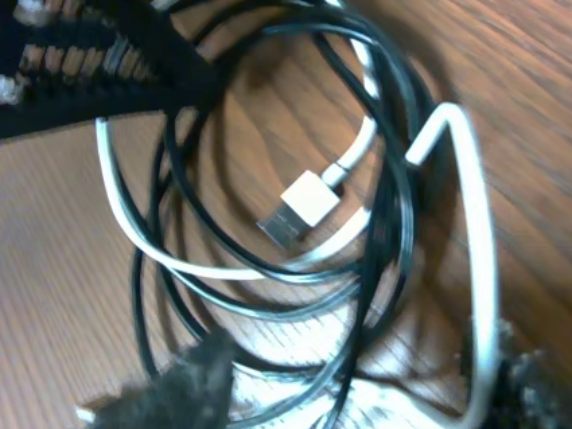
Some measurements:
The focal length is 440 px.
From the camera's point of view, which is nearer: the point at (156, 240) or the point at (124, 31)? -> point at (124, 31)
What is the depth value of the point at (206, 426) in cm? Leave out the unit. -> 8.5
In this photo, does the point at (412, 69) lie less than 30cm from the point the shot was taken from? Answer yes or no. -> Yes.
